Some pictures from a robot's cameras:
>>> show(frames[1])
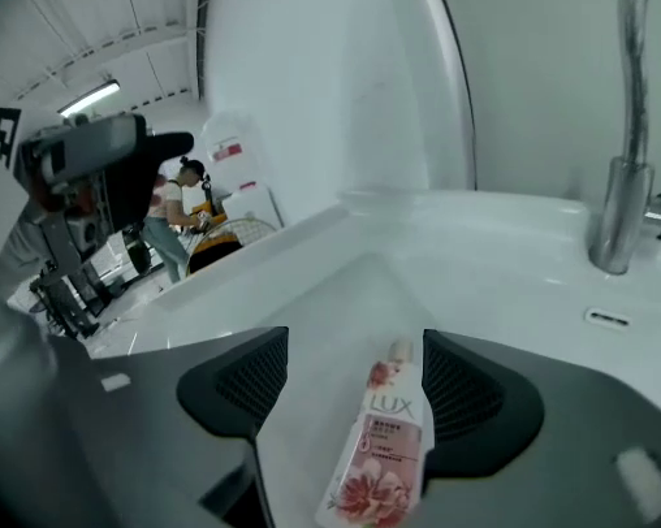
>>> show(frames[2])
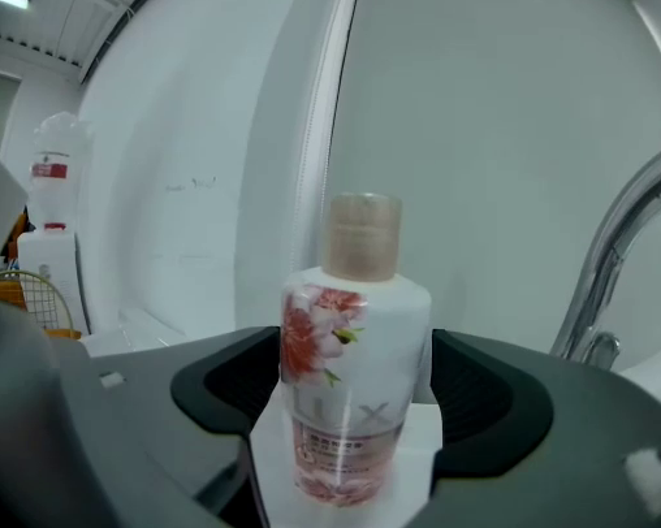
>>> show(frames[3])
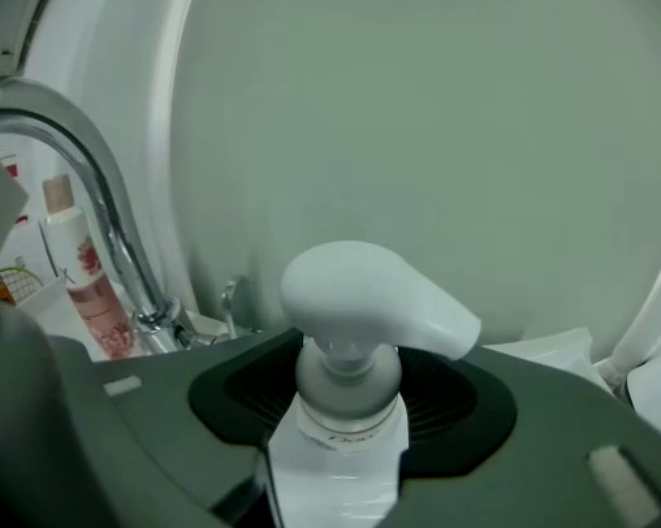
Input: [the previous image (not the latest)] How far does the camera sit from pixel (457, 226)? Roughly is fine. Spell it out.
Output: ten inches
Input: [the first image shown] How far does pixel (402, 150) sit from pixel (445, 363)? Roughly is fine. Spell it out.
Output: thirteen inches
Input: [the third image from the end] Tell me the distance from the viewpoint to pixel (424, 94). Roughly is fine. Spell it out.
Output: eight inches
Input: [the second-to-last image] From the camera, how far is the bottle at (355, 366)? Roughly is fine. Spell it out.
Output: three inches
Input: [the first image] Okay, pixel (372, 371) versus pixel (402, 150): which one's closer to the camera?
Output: pixel (372, 371)
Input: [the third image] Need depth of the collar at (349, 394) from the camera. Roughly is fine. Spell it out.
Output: three inches
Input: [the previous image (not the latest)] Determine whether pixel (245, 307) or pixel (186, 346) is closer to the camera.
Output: pixel (186, 346)
